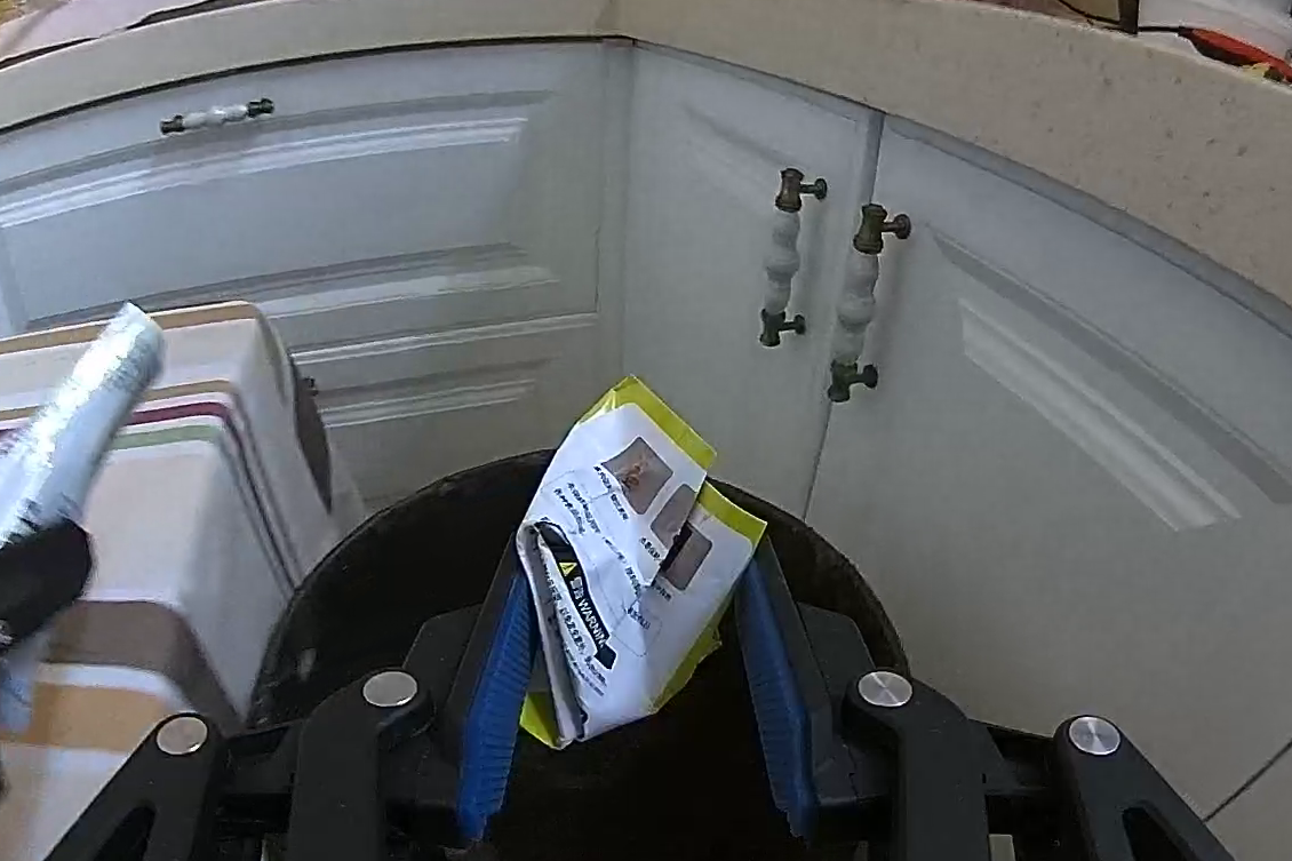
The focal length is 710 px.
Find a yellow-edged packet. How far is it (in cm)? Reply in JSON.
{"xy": [627, 583], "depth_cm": 10.9}
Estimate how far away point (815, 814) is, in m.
0.062
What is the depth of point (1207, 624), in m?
0.195
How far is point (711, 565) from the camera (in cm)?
11.1
